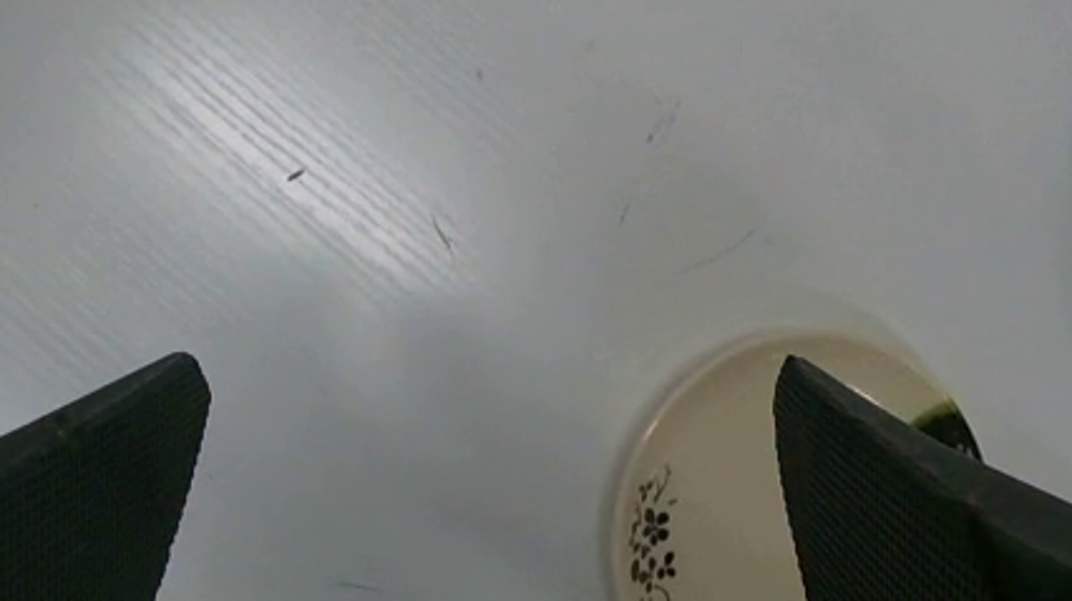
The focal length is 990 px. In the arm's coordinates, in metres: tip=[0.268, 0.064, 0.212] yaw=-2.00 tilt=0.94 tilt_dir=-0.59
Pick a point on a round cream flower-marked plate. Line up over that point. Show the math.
Round cream flower-marked plate: at (705, 556)
Where the gripper would land: (381, 334)
Error right in the picture ≈ 0.120 m
Error up in the picture ≈ -0.082 m
Picture right, in the arm's axes = (cos(yaw), sin(yaw)) = (cos(-2.00), sin(-2.00)) = (-0.416, -0.909)
Picture up, in the arm's axes = (-sin(yaw), cos(yaw)) = (0.909, -0.416)
Move = error right × picture right + error up × picture up = 0.120 × (-0.416, -0.909) + (-0.082) × (0.909, -0.416) = (-0.124, -0.075) m
Target = tip + move = (0.268, 0.064) + (-0.124, -0.075) = (0.144, -0.011) m
Distance to move = √((-0.124)² + (-0.075)²) = 0.145 m
Lined up to begin with (within 0.02 m)? 0.145 ≥ 0.02, so no
